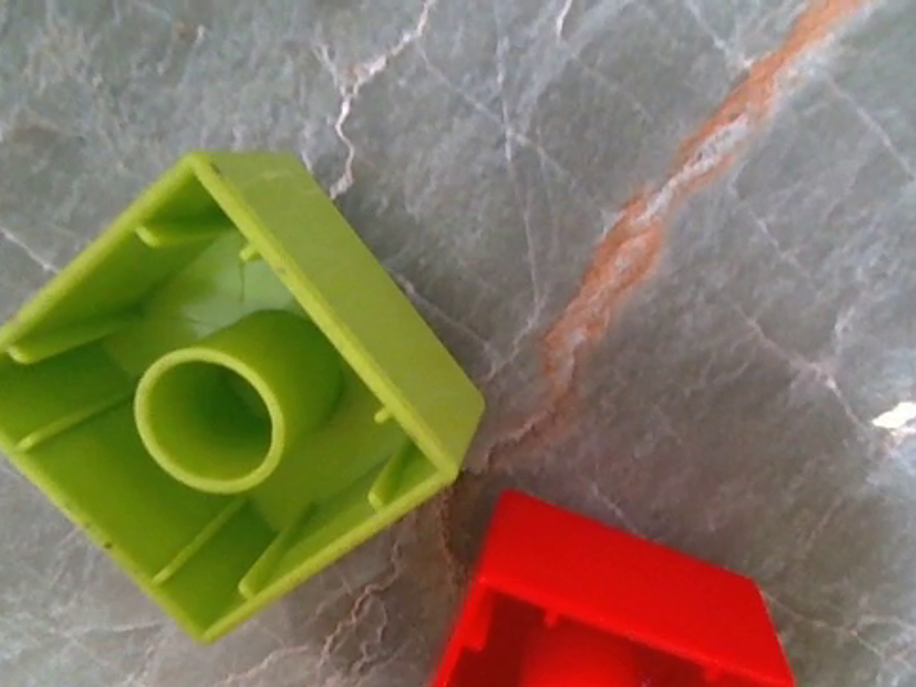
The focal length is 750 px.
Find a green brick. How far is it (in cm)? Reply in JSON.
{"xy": [224, 388], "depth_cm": 7.4}
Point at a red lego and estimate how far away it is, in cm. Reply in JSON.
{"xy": [612, 682], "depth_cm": 7.3}
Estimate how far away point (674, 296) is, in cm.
7.9
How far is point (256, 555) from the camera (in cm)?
8.0
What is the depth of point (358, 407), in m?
0.081
